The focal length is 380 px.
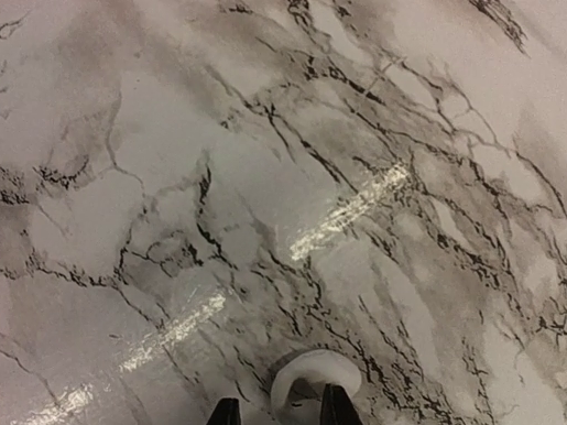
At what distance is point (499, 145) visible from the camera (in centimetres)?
12.0

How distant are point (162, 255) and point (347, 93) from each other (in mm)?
77

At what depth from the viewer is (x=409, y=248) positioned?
0.114m

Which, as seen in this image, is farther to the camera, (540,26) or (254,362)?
(540,26)

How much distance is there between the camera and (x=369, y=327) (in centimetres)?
11.0

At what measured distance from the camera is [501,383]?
110 millimetres

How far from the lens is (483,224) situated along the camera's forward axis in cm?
11.6

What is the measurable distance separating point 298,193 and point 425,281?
49mm

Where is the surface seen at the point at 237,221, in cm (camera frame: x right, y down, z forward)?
(-1.4, 0.3, 11.1)

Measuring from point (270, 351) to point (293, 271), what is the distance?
2.5cm

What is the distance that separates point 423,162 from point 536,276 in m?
0.061

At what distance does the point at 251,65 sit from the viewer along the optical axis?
117mm

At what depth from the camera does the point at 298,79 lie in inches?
4.63

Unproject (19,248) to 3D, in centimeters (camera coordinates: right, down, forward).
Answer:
(-8.9, 1.2, 10.6)

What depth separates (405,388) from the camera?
10.9 cm

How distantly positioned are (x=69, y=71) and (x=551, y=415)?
225mm

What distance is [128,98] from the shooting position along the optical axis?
11.4 cm

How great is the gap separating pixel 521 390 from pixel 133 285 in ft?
0.460

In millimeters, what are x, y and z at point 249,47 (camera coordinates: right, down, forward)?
(-11, -55, 118)
